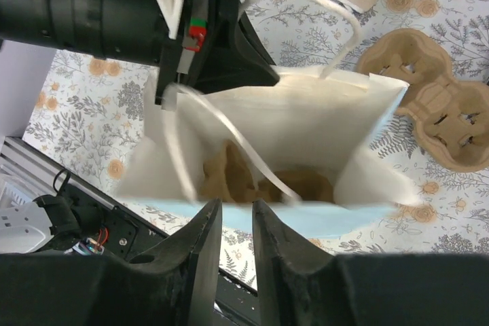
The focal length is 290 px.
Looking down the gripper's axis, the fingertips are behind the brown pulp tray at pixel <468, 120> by 0.24m.
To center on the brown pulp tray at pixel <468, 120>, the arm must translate right.
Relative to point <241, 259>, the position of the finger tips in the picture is higher.
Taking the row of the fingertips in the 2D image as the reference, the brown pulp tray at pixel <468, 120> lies above it.
